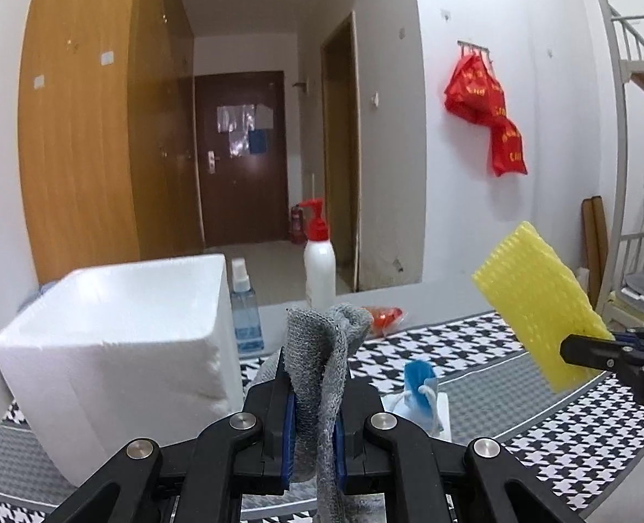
Which is nearer in depth, the blue spray bottle or point (x=239, y=451)? (Use N/A if it's out of view.) Answer: point (x=239, y=451)
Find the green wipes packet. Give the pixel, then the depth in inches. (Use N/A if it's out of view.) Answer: N/A
the white foam box at (x=118, y=342) vs point (x=255, y=261), which is further away
(Use N/A if it's out of view.) Answer: point (x=255, y=261)
